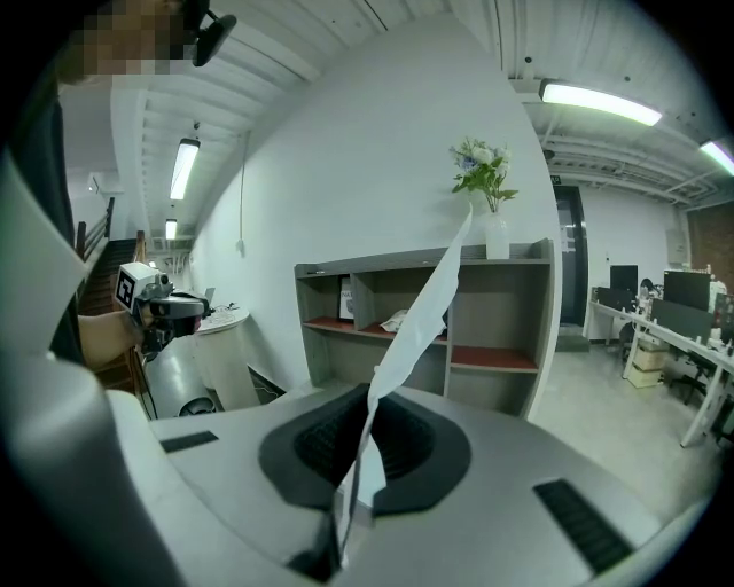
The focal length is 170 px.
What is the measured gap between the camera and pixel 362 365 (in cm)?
78.4

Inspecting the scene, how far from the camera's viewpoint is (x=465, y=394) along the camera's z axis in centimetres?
55.6

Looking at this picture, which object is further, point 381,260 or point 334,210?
point 334,210

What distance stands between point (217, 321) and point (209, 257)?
6.290 feet

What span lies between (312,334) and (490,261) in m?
0.772

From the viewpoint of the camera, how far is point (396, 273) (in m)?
0.639

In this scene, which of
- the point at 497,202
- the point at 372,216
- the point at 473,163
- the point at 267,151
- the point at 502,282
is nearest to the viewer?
the point at 473,163

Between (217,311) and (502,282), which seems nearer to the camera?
(502,282)

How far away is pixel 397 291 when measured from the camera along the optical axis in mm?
648

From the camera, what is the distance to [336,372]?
878 mm

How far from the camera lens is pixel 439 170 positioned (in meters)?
0.494

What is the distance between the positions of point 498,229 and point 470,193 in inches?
6.99

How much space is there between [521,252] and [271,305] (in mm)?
1372

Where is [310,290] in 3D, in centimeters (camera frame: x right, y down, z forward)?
(-28.1, -2.7, 79.9)

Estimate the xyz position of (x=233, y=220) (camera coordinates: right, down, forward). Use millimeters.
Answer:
(-1349, -753, 1381)

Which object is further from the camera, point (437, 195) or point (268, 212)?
point (268, 212)

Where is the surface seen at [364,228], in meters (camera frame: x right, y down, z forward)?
(-0.021, -0.275, 0.677)

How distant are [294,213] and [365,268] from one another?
65.6 centimetres

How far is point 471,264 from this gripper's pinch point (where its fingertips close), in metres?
0.409

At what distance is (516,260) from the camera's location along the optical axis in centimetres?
33.3

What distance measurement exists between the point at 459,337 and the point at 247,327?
5.715 feet

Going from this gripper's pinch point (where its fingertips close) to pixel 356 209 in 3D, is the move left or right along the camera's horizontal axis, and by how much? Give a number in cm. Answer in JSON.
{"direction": "left", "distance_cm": 4.8}

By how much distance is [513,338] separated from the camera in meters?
0.454

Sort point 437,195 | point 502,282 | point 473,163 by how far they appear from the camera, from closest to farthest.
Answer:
1. point 473,163
2. point 502,282
3. point 437,195

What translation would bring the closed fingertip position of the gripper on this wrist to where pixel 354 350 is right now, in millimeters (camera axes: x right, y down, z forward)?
(-60, 202, 688)

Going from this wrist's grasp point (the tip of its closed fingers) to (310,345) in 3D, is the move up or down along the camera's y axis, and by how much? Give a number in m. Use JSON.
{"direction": "down", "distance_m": 0.187}

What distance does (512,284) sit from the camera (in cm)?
44.2
